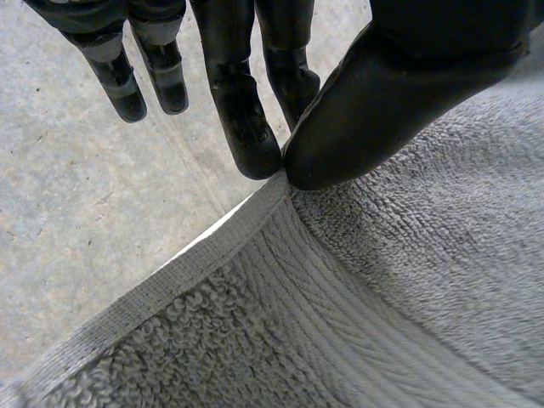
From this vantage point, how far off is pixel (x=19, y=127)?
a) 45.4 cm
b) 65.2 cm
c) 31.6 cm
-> a
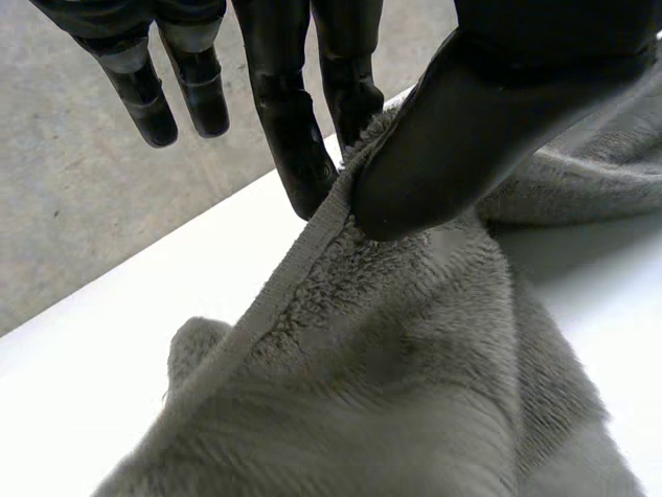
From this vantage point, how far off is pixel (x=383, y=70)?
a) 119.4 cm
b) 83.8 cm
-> b
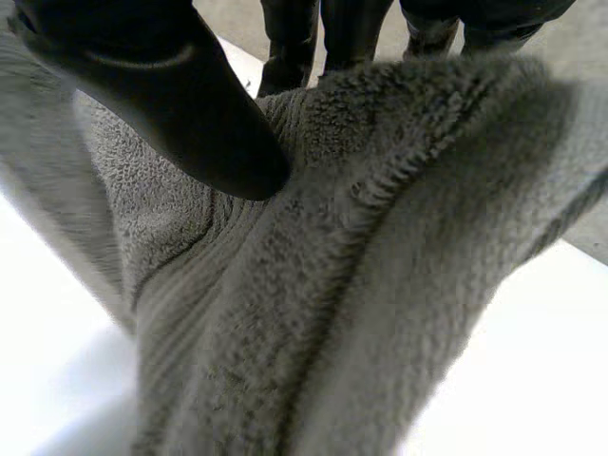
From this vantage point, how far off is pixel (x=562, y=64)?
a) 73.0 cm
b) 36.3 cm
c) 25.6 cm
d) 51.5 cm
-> d
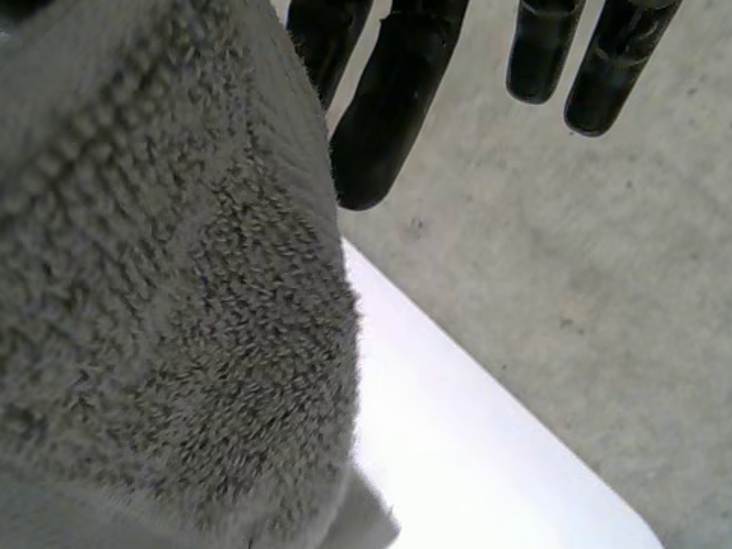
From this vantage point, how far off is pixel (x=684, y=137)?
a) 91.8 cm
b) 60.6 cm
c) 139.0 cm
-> b
